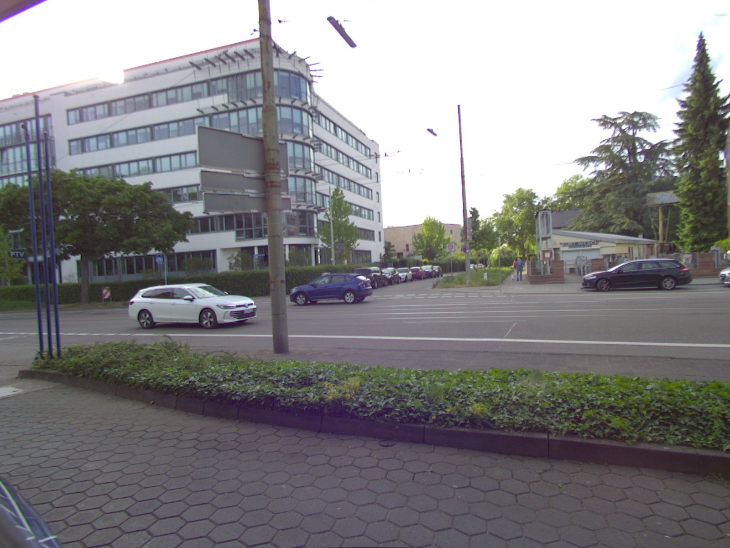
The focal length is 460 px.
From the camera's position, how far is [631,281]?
73.9 ft

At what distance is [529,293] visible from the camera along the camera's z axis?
24.5 m

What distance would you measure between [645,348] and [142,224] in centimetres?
3077

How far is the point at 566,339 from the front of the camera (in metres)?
9.87

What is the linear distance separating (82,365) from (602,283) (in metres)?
23.0

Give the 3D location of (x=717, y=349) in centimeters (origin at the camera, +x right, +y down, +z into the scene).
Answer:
(636, 133, 813)

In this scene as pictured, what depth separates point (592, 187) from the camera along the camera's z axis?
3096 inches

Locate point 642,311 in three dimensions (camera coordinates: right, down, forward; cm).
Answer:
(823, 108, 1339)

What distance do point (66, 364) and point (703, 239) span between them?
149 feet

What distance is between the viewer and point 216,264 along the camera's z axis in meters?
42.8

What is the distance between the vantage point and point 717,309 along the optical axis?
1284 centimetres

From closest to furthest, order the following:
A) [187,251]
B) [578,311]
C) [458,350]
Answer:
[458,350]
[578,311]
[187,251]

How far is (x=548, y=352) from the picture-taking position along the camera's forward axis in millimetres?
8795

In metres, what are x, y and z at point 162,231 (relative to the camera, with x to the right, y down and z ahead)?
(-13.50, -2.78, 30.53)

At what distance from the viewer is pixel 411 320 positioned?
47.3 ft

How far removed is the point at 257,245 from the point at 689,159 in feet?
125

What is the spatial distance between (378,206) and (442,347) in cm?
6488

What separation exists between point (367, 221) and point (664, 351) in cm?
6032

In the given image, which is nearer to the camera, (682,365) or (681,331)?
(682,365)

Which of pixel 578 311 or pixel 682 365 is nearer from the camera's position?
pixel 682 365

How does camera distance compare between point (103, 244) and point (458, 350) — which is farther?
point (103, 244)

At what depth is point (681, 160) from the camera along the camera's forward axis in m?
39.4

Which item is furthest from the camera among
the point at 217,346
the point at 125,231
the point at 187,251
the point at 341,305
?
the point at 187,251
